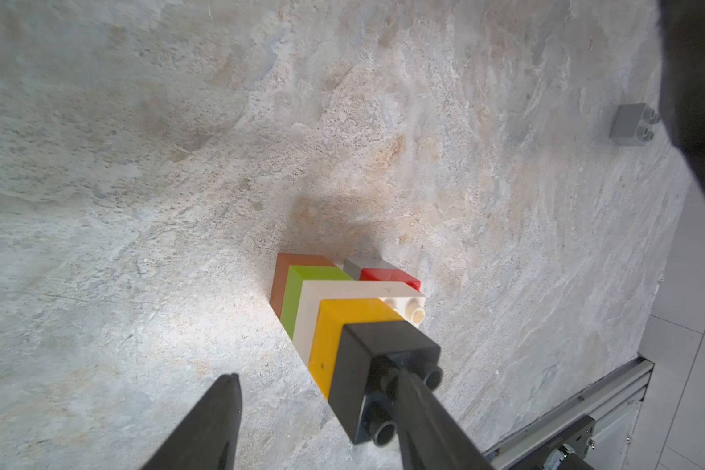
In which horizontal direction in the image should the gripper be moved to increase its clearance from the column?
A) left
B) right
A) left
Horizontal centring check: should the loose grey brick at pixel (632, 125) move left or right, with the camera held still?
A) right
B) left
B) left
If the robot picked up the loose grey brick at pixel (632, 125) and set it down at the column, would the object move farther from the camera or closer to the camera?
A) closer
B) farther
A) closer
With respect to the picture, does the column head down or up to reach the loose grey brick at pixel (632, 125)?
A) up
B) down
A) up
